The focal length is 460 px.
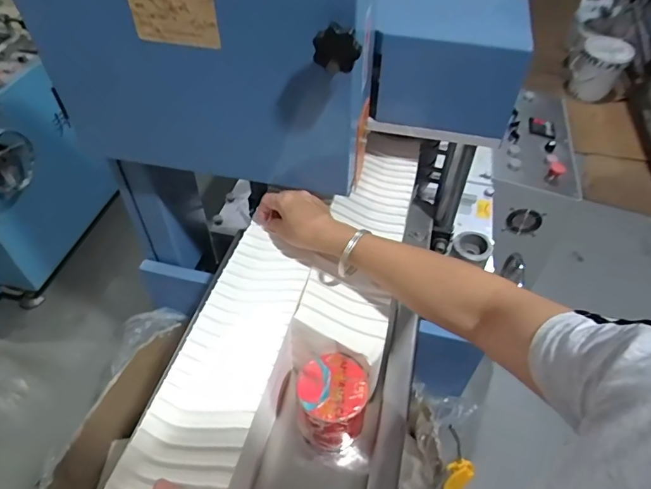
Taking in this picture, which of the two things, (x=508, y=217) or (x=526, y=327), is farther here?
(x=508, y=217)

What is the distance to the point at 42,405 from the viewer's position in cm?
148.4

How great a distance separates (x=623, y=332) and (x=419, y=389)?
56.4 cm

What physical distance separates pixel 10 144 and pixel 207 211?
2.601 ft

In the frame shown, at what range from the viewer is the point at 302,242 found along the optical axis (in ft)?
1.95

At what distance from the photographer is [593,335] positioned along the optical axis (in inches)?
12.70

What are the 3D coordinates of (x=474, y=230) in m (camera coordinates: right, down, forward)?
(0.322, -0.031, 0.994)

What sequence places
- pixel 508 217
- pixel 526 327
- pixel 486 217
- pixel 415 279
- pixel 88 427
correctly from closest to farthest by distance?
1. pixel 526 327
2. pixel 415 279
3. pixel 88 427
4. pixel 486 217
5. pixel 508 217

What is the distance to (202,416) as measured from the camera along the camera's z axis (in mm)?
481

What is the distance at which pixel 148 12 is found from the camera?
0.50m

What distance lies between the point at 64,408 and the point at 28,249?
0.54 metres

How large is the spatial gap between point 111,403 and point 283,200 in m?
0.52

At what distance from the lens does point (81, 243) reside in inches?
69.06

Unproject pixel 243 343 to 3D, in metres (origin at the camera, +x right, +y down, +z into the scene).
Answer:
(-0.134, 0.163, 0.755)

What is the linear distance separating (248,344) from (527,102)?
1164 millimetres

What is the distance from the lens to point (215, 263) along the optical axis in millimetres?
1037

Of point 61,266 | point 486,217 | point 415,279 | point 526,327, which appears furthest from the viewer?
point 61,266

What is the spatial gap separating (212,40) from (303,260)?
29.1cm

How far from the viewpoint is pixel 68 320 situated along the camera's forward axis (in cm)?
180.0

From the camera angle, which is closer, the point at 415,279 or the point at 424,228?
the point at 415,279

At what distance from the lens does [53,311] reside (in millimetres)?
1774

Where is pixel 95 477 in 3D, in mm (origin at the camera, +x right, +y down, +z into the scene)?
(-416, 420, 830)

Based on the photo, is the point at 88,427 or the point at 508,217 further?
the point at 508,217
